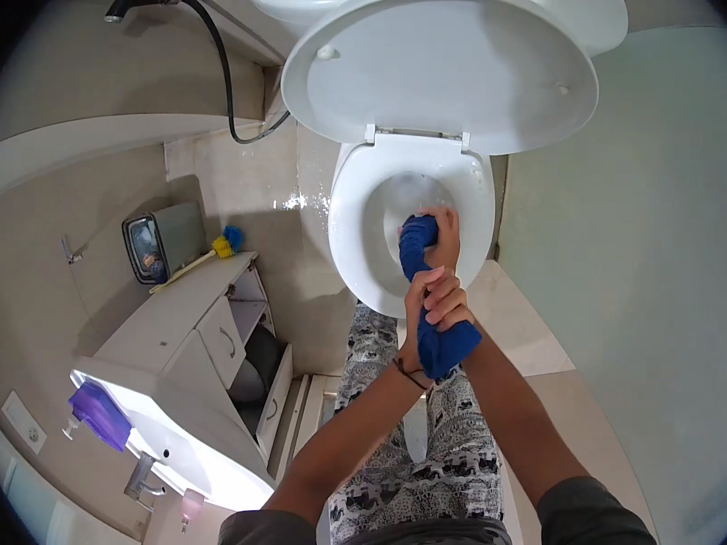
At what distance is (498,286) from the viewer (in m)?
1.042

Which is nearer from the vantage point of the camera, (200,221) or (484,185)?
(484,185)

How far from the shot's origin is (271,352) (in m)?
1.063

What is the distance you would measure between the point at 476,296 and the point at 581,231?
534 millimetres

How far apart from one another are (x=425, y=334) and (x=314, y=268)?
804 mm

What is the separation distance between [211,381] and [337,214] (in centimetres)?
51.2

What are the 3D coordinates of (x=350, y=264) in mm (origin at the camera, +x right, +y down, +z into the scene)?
(-28, -18, 612)

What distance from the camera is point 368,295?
642mm

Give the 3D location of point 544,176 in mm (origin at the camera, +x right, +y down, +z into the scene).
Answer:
(525, -288, 662)

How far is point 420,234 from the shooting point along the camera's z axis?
40.9 centimetres

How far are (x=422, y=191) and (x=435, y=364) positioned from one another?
53.6 cm

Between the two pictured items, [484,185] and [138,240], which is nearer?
[484,185]

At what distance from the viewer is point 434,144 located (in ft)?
1.584

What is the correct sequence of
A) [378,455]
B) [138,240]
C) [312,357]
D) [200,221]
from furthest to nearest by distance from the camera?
1. [312,357]
2. [200,221]
3. [138,240]
4. [378,455]

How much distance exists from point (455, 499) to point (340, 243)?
0.571m

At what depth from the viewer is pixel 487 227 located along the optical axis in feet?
1.861

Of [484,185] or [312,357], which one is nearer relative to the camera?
[484,185]

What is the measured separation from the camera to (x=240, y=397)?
82.8 centimetres

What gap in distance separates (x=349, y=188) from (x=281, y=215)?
513 millimetres

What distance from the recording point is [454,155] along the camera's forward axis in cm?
48.6

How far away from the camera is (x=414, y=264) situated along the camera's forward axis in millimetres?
378

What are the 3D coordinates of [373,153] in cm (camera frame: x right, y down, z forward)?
(1.6, -22.8, 50.2)

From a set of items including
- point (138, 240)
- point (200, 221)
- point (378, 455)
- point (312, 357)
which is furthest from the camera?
point (312, 357)
